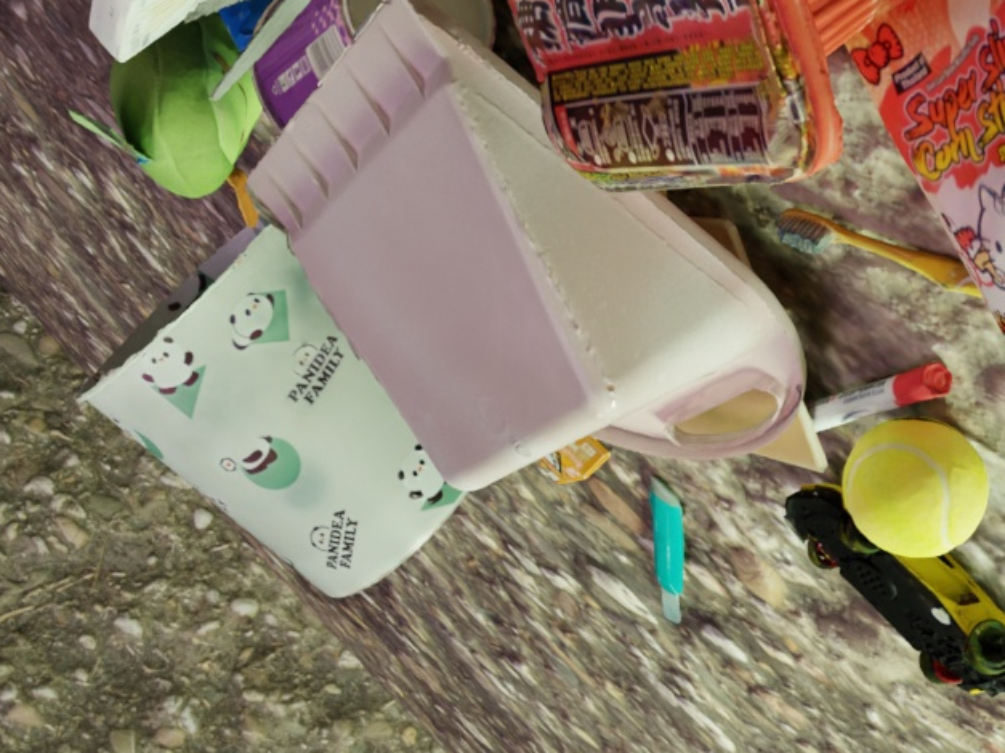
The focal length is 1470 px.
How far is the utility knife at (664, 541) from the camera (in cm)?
106.8
